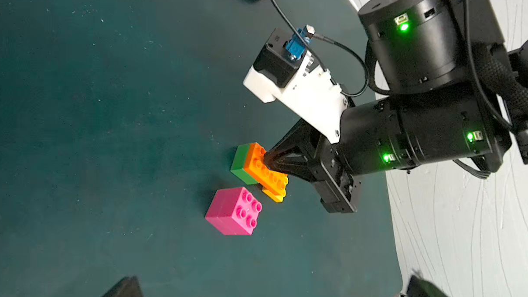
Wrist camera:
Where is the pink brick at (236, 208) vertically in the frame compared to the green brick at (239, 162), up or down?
Down.
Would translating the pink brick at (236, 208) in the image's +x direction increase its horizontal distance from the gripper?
No.
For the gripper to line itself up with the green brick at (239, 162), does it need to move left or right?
Left.
